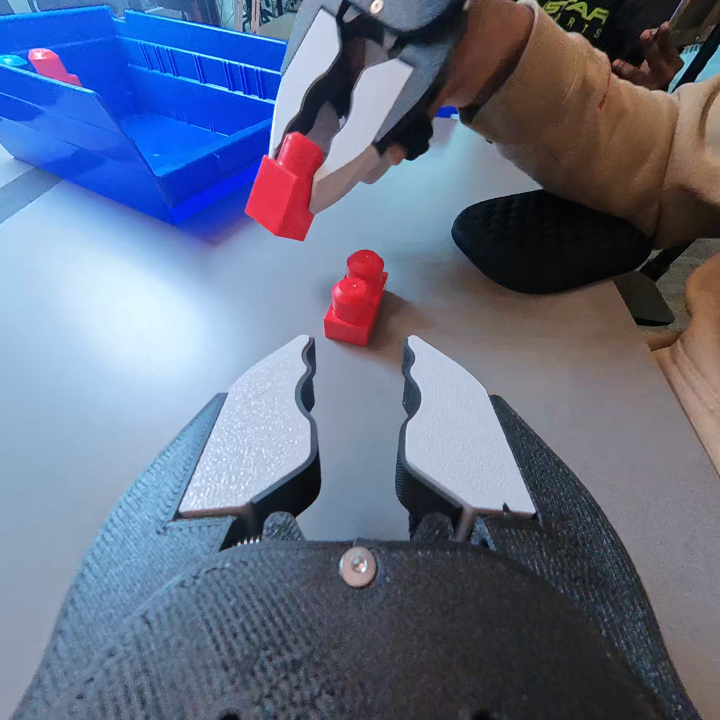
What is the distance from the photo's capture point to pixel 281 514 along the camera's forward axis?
60mm

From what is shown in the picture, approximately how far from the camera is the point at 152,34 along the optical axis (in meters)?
0.37

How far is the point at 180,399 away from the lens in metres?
0.19

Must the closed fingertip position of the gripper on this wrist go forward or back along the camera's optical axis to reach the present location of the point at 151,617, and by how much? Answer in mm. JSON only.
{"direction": "back", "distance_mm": 100}

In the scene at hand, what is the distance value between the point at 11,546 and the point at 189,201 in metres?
0.27

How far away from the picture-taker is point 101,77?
1.287 feet

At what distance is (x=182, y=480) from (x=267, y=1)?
6208 millimetres

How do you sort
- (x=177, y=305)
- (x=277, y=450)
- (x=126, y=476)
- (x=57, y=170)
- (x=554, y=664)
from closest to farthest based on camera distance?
(x=554, y=664) → (x=277, y=450) → (x=126, y=476) → (x=177, y=305) → (x=57, y=170)

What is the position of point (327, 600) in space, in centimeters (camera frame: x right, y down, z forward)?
(-0.5, 3.7, 4.6)

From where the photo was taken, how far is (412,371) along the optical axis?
104 mm

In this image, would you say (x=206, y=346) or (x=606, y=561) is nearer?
(x=606, y=561)

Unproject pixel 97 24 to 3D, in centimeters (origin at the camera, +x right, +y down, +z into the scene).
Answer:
(-32.3, -41.2, 37.1)

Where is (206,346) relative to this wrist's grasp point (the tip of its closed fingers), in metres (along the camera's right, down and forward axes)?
(-0.107, -0.001, 0.067)

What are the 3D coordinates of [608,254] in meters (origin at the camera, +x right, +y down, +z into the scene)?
(0.218, -0.092, 0.265)

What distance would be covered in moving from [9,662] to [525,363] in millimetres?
298

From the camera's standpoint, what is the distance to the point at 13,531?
144mm

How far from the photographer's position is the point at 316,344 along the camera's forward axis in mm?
217

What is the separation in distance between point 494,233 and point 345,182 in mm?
155

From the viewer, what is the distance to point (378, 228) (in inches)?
12.04

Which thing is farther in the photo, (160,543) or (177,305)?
(177,305)

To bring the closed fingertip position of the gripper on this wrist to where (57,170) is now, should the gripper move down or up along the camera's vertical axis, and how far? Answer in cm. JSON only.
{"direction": "up", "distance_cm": 19.3}

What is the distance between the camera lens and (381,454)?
0.569 feet

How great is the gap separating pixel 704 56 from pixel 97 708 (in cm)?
91.8

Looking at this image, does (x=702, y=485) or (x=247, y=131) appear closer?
(x=702, y=485)

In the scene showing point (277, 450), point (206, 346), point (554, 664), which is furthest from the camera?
point (206, 346)

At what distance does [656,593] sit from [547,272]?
21.2cm

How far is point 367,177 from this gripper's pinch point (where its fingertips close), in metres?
0.14
